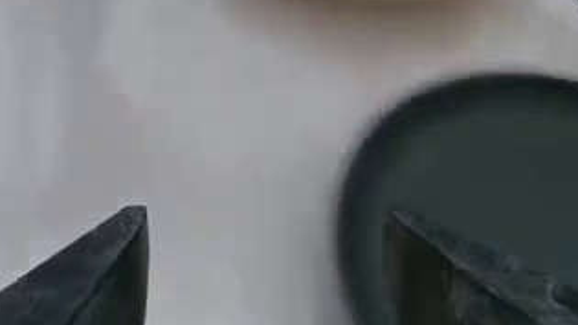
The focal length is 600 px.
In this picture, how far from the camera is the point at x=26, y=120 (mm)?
282 mm.
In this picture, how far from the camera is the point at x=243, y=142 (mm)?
292 mm.
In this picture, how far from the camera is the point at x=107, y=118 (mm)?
289 mm.
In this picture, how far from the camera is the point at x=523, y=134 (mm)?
309 mm.
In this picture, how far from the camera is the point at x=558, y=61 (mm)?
347 mm.
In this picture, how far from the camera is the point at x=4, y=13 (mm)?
317 mm.
